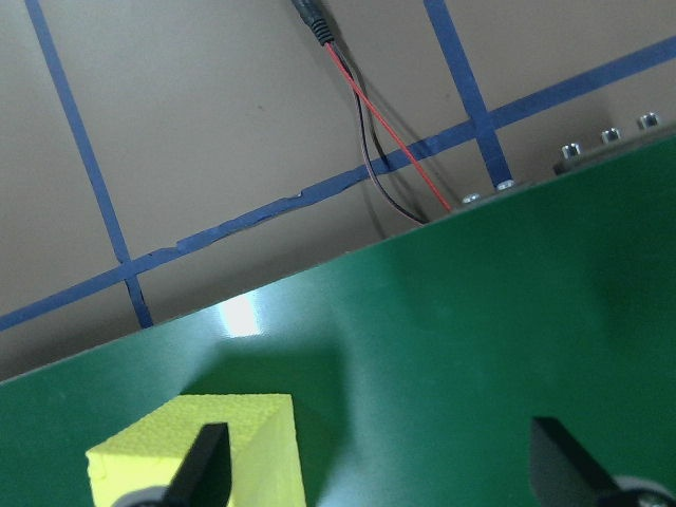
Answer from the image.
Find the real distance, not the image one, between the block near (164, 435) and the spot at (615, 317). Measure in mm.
181 mm
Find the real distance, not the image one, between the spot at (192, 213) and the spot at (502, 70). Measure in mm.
197 mm
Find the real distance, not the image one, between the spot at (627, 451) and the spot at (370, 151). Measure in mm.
185 mm
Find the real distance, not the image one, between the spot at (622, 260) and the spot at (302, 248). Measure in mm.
167 mm
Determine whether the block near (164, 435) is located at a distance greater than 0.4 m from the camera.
no
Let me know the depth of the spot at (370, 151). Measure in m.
0.274 m
